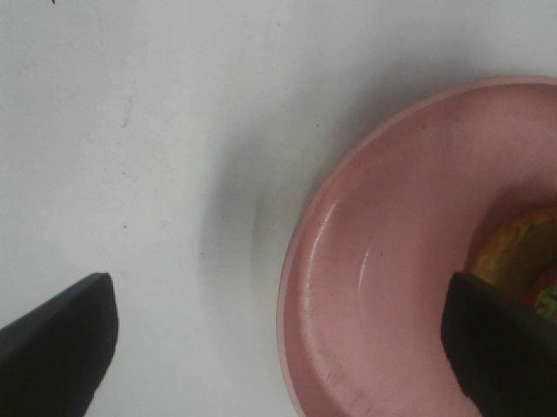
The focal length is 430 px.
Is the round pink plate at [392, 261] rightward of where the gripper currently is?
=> yes
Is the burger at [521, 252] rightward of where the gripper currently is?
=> yes
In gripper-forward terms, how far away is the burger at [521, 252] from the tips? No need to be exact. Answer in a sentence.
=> Along the tool axis, the burger at [521, 252] sits beyond the tool tip by 3 in.
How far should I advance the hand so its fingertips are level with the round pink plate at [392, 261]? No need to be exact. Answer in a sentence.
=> Looking down the gripper's axis, the fingertips are behind the round pink plate at [392, 261] by 4 in.
